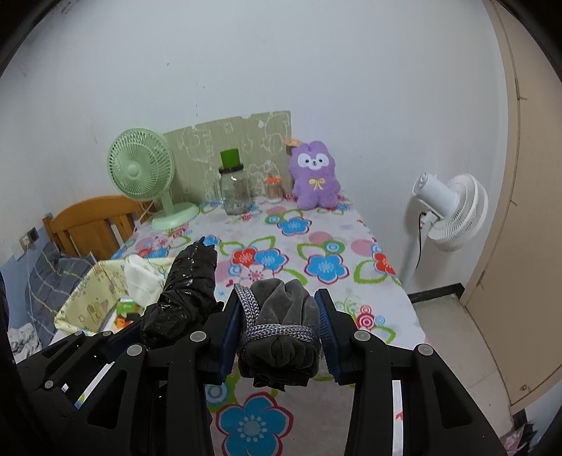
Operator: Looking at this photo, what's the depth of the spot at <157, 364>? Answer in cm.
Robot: about 6.2 centimetres
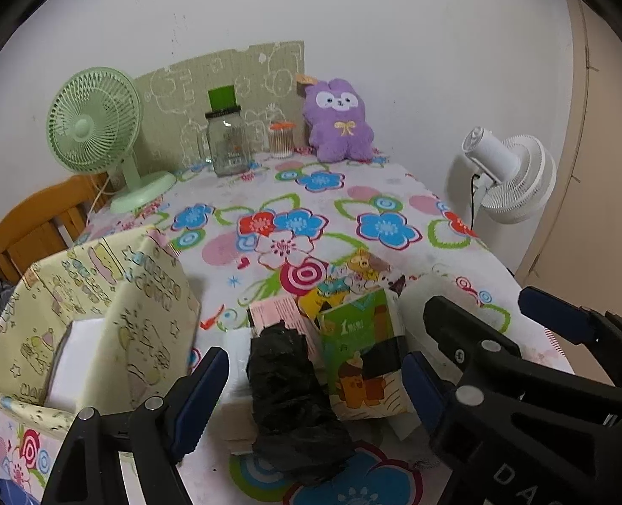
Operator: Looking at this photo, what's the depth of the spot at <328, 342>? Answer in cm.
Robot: about 15.1 centimetres
